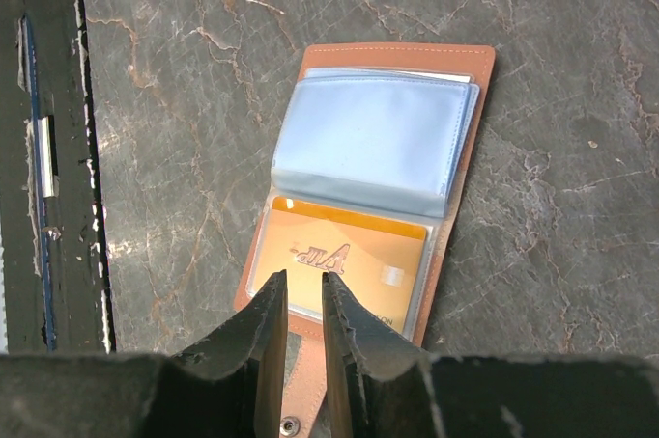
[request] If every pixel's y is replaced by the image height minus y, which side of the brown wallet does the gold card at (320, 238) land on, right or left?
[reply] left
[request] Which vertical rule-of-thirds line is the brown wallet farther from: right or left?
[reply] left
